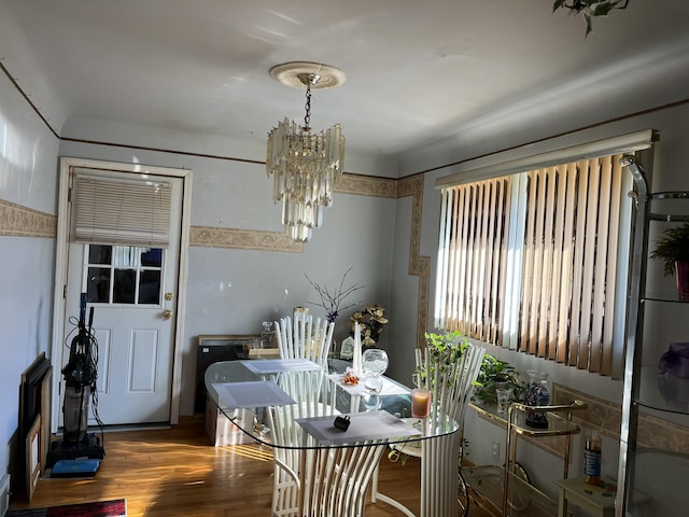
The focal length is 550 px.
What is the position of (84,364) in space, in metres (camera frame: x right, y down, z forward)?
(-1.85, 0.76, 3.89)

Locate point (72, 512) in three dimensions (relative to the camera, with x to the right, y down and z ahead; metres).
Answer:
(-1.55, 1.45, 3.12)

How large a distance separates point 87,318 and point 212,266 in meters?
1.08

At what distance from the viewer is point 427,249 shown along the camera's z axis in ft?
15.1

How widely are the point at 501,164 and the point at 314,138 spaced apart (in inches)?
55.2

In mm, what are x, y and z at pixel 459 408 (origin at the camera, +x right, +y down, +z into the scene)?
(595, 779, 2834)

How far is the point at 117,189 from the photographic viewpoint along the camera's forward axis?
14.8 feet

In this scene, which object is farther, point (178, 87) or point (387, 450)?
point (387, 450)

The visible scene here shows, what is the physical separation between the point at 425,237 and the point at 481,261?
91 centimetres

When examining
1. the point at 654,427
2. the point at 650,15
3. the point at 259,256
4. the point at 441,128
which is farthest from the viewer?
the point at 259,256

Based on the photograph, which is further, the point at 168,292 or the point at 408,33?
the point at 168,292

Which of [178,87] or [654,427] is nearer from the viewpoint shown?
[654,427]

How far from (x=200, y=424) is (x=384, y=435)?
9.82 ft

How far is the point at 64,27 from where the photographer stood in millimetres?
2510

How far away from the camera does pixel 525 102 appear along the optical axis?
10.5 ft

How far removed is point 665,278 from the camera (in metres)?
2.49

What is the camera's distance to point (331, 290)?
5.14 meters

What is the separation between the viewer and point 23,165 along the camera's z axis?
10.3ft

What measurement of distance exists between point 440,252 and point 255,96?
1900 mm

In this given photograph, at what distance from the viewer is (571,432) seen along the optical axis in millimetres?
2832

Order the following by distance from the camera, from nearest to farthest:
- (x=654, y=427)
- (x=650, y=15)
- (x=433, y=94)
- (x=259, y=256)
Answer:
(x=650, y=15) → (x=654, y=427) → (x=433, y=94) → (x=259, y=256)

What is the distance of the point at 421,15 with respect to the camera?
2.16 metres

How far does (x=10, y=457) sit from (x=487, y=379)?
2799 millimetres
